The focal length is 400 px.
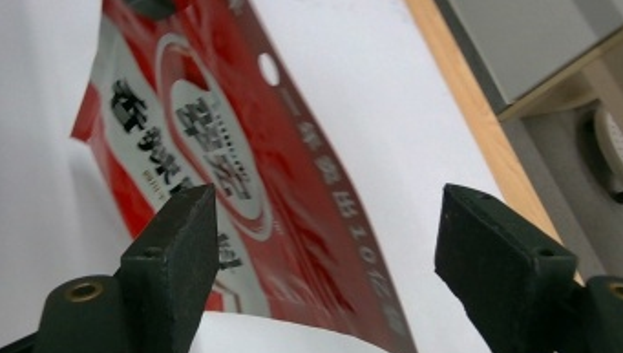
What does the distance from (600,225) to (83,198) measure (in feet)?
5.833

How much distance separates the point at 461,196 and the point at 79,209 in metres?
0.262

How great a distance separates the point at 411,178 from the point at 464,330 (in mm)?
149

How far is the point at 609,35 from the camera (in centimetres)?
120.0

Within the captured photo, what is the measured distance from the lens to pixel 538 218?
486mm

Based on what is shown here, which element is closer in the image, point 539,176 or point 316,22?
point 316,22

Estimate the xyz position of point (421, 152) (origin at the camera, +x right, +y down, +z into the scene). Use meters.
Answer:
(0.116, -0.025, 0.426)

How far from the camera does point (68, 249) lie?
0.254m

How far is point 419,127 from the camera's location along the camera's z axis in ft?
1.449

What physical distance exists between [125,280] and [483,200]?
0.077m

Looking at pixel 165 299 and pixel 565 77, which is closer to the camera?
pixel 165 299

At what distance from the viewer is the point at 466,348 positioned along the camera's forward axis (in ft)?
1.141

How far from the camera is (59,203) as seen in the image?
10.38 inches

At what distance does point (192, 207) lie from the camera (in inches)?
3.26

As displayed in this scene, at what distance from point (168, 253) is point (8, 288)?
237 mm

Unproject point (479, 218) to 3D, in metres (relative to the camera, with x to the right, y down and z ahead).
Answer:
(0.036, 0.009, 0.086)

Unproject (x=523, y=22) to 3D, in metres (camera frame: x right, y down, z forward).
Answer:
(0.721, -0.523, 1.388)

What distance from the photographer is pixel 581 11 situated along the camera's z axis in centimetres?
124.1

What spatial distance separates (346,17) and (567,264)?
449 mm

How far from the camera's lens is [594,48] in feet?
4.057

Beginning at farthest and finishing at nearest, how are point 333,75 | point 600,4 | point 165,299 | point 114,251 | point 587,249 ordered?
1. point 587,249
2. point 600,4
3. point 333,75
4. point 114,251
5. point 165,299

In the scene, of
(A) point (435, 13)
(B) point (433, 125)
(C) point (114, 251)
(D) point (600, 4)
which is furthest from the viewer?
(D) point (600, 4)

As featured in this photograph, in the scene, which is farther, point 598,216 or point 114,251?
point 598,216
